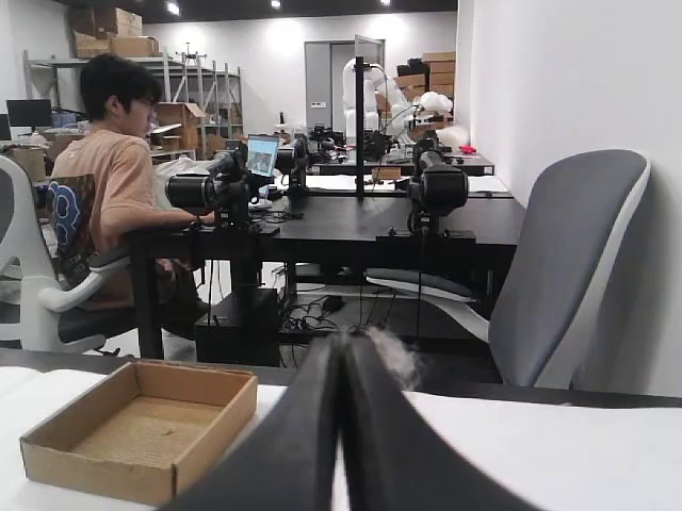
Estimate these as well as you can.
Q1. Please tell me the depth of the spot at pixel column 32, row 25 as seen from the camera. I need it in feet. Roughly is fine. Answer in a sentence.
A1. The spot at pixel column 32, row 25 sits 19 feet from the camera.

